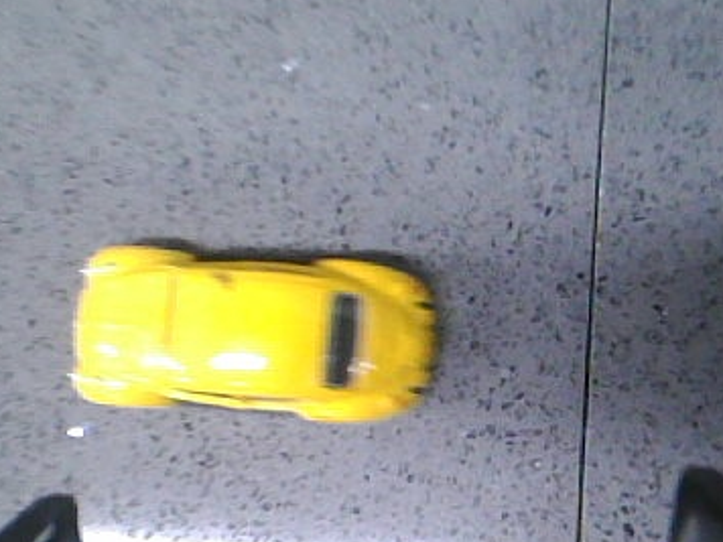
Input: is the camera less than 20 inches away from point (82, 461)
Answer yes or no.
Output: Yes
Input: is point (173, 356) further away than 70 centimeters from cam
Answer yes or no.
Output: No
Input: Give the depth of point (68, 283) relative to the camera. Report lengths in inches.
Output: 12.5 inches
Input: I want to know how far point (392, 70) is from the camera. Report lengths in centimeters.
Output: 30.7 centimeters
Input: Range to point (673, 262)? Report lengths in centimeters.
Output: 28.6 centimeters
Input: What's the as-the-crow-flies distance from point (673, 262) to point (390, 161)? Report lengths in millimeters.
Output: 88 millimeters
